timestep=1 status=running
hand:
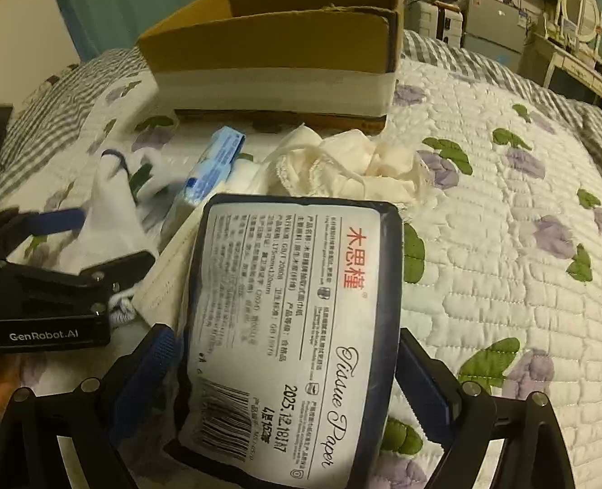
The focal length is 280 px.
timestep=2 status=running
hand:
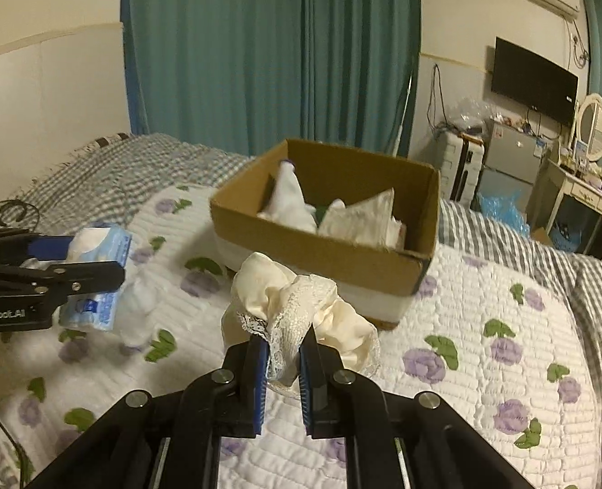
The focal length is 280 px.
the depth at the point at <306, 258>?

24.9 cm

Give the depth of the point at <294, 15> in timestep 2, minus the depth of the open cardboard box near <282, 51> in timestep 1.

143.7 cm

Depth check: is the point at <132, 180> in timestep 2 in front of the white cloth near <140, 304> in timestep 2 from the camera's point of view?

no

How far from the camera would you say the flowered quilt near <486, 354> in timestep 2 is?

24.3 cm

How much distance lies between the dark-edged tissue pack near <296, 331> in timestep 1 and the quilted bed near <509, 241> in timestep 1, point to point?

16.2 cm

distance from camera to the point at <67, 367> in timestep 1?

11.9 cm

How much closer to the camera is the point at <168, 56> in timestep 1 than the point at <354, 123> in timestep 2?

192.3 cm

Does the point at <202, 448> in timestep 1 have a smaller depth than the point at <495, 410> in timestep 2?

yes

